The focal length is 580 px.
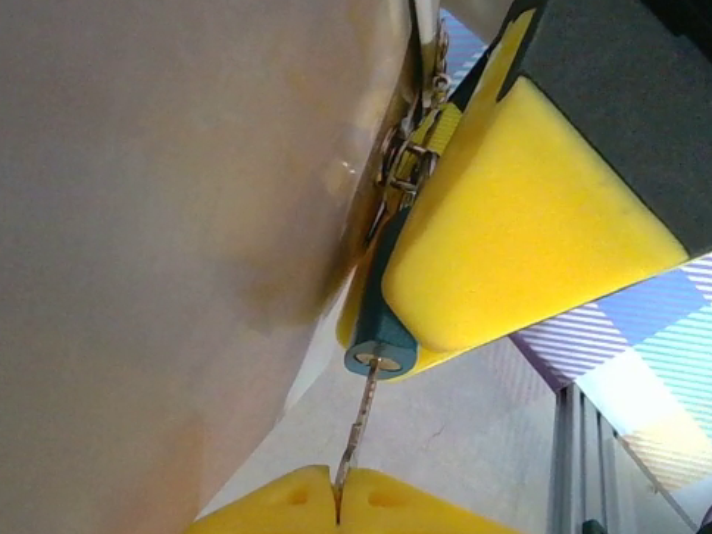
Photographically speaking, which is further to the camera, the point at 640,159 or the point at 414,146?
the point at 414,146

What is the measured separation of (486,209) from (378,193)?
0.092ft

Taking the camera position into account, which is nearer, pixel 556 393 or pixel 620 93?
pixel 620 93

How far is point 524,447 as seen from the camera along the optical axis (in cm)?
48.2

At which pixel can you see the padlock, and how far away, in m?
(380, 333), 0.090 m

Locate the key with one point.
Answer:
(362, 427)

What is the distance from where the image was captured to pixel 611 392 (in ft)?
2.18

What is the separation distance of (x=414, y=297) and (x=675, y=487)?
2.399 ft

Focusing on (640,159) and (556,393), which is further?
(556,393)

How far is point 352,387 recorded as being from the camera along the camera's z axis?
35.8cm

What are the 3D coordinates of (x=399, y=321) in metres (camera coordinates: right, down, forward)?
(0.007, 0.009, 0.092)

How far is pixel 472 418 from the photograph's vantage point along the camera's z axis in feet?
1.47

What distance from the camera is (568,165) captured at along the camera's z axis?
3.29 inches

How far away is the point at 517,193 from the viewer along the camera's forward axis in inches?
3.35

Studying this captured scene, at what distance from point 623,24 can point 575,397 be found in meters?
0.62

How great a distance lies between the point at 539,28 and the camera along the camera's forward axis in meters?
0.09

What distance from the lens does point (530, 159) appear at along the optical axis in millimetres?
84

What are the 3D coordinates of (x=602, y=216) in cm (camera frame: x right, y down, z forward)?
(3.5, -0.7, 8.4)
